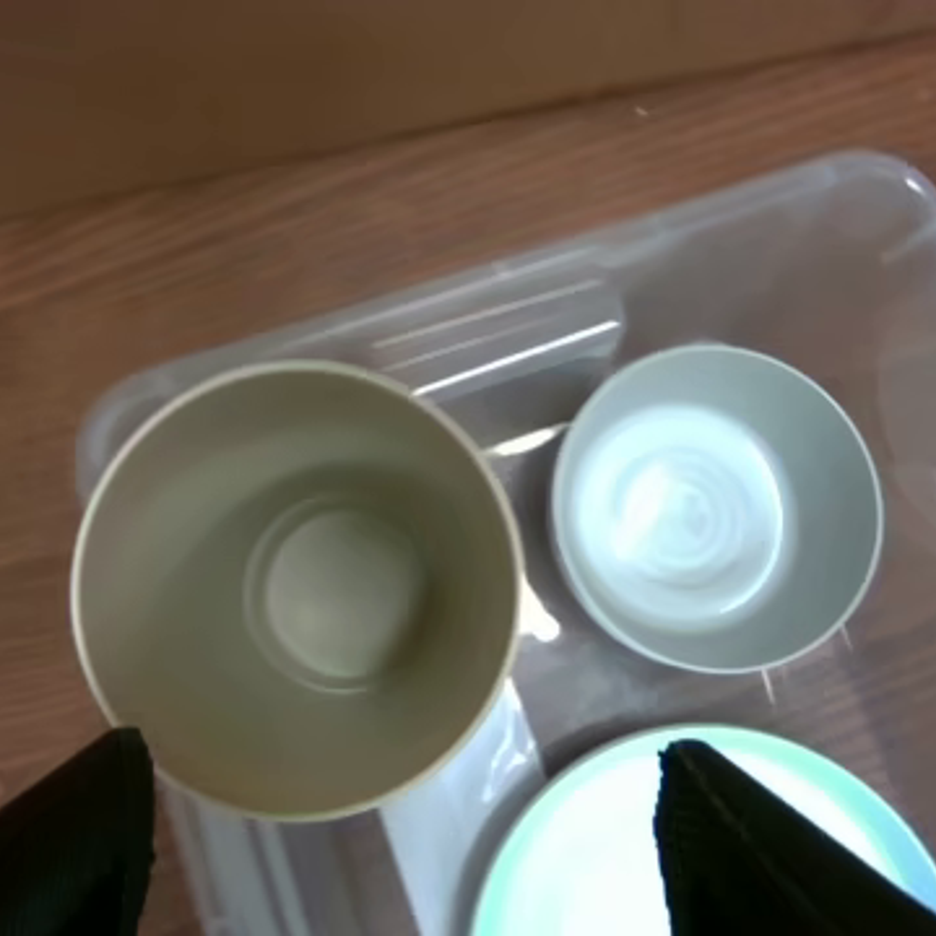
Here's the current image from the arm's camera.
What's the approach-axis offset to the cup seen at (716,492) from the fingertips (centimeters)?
24.3 cm
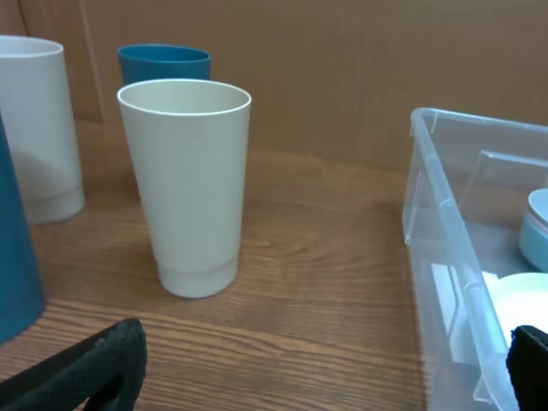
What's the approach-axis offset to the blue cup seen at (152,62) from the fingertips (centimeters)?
29.5 cm
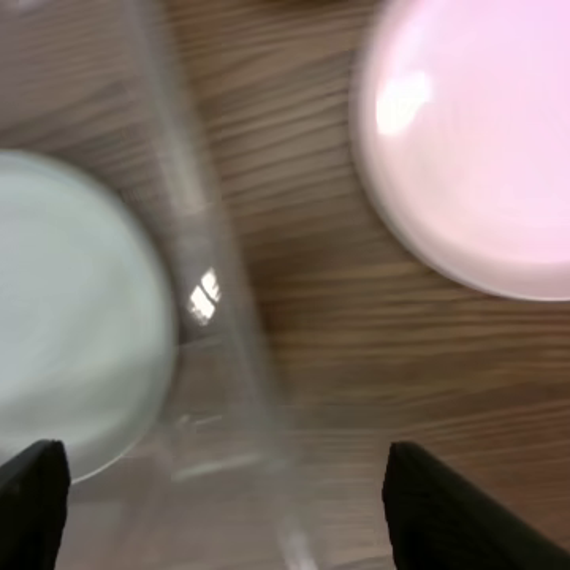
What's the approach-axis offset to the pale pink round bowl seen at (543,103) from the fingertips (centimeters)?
19.6 cm
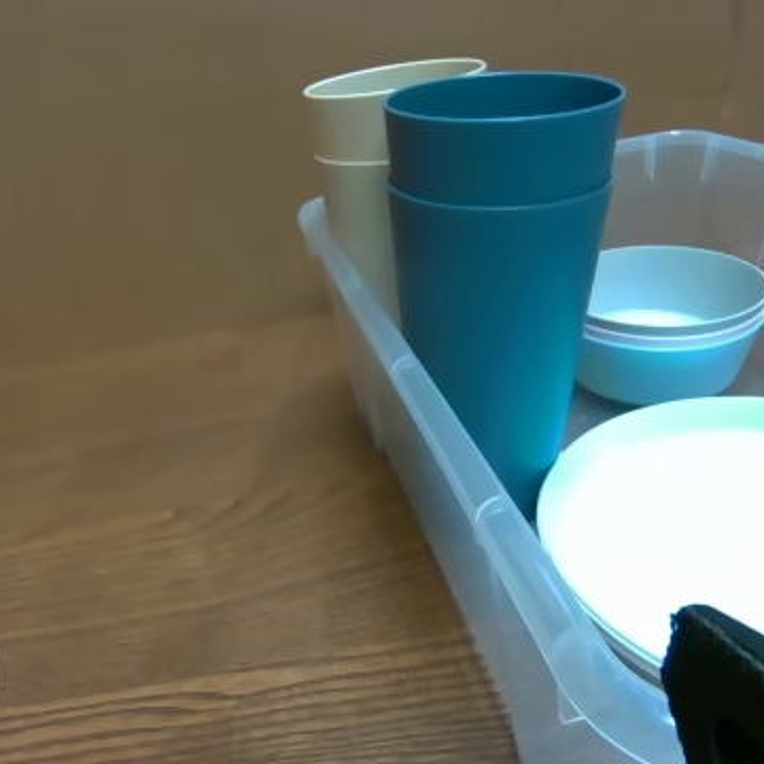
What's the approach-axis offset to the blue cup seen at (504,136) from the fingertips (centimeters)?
17.1 cm
